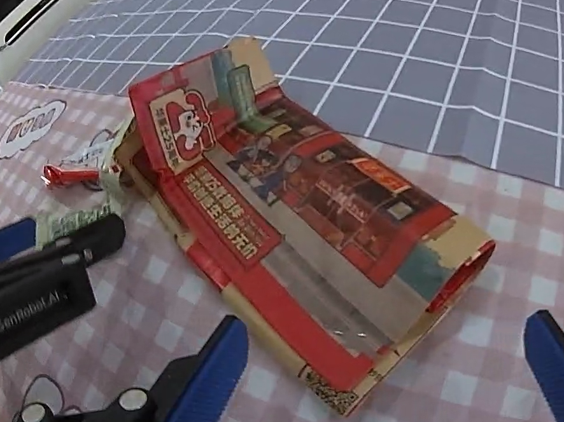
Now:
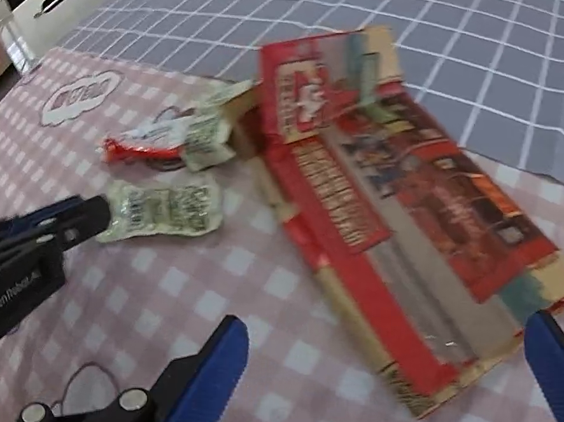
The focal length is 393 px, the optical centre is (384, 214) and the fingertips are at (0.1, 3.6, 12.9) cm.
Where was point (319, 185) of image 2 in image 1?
[211, 207]
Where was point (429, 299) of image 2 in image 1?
[330, 294]
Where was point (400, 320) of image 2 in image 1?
[306, 321]
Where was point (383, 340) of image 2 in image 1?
[292, 344]
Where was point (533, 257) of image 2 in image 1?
[427, 228]
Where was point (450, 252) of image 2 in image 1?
[341, 243]
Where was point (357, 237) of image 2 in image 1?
[251, 249]
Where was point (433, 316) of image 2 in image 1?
[336, 310]
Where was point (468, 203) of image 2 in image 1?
[351, 189]
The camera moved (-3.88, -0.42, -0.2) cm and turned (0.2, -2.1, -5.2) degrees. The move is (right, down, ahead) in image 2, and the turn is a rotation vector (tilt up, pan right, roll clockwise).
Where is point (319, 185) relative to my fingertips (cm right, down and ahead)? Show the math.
Same point in image 1: (211, 207)
Lens distortion: too large to triangulate
Estimated depth ≈ 17.6 cm
Right of the camera = (x - centre x) · depth / focal length = (319 - 384) · 17.6 / 393 = -2.9 cm
Down from the camera = (y - centre y) · depth / focal length = (185 - 214) · 17.6 / 393 = -1.3 cm
Offset = (right, down, depth) - fingertips = (-2.9, -1.3, 17.6) - (0.1, 3.6, 12.9) = (-3.0, -4.9, 4.7) cm
Between the fingers? no
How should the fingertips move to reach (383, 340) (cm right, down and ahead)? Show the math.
Same point in image 1: (292, 344)
Lens distortion: too large to triangulate
Estimated depth ≈ 13.9 cm
Right of the camera = (x - centre x) · depth / focal length = (383 - 384) · 13.9 / 393 = 0.0 cm
Down from the camera = (y - centre y) · depth / focal length = (340 - 214) · 13.9 / 393 = 4.5 cm
Offset = (right, down, depth) - fingertips = (0.0, 4.5, 13.9) - (0.1, 3.6, 12.9) = (-0.1, 0.9, 1.0) cm
Between the fingers? maybe
